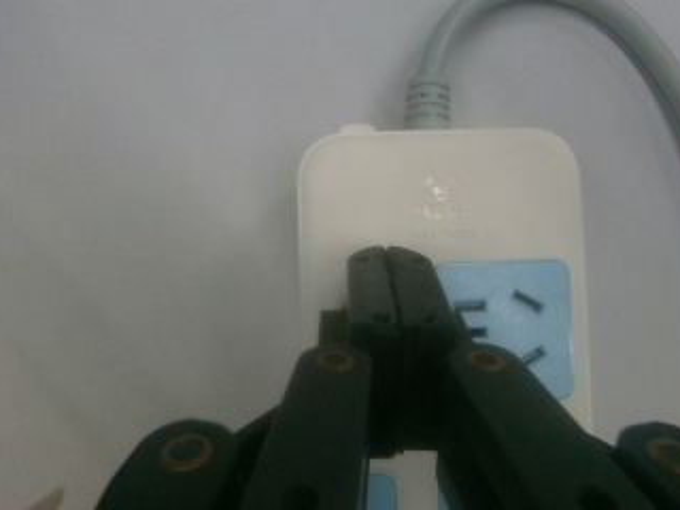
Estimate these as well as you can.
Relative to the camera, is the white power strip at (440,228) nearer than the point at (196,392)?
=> yes
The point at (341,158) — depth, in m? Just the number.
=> 0.114
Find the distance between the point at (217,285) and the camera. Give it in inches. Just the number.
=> 5.5
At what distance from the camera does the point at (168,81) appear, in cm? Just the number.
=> 14.2
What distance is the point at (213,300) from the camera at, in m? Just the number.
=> 0.139
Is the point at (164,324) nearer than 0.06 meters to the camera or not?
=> no
